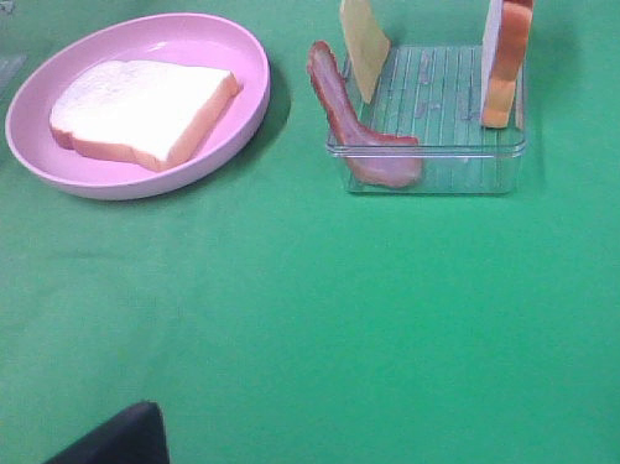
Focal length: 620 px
Depth of the bacon at (392, 172) from the viewer?
Options: 42.2 cm | 83.7 cm

42.2 cm

With a tolerance of 3 cm, is the gripper pointed at the bacon at (392, 172)?
Options: Yes | No

Yes

